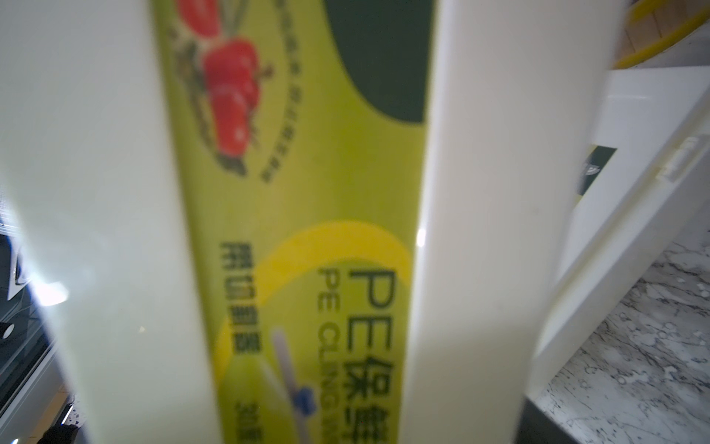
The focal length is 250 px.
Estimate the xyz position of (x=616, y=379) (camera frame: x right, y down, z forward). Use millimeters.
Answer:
(234, 131, 216)

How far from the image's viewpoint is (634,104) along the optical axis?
0.195 metres

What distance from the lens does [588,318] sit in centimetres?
21.5

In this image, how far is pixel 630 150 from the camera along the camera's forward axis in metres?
0.188

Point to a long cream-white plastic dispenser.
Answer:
(300, 231)

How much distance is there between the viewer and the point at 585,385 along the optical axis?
230 mm

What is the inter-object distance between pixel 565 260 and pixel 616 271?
3.7cm

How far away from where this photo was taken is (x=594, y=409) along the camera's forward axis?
221mm

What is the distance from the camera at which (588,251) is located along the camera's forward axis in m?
0.193

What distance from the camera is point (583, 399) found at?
0.228 meters

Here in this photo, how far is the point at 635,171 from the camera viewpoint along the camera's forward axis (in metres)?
0.182

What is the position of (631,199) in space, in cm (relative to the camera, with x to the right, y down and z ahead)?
(20.9, -1.2, 18.2)
